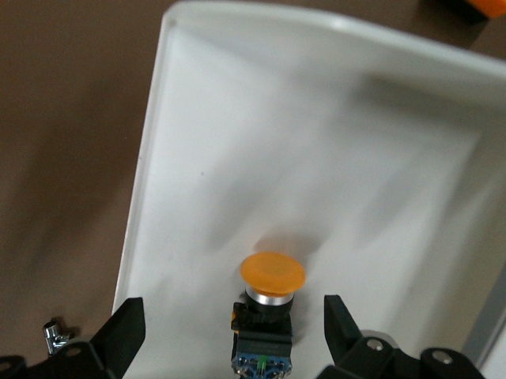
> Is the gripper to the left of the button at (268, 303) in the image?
yes
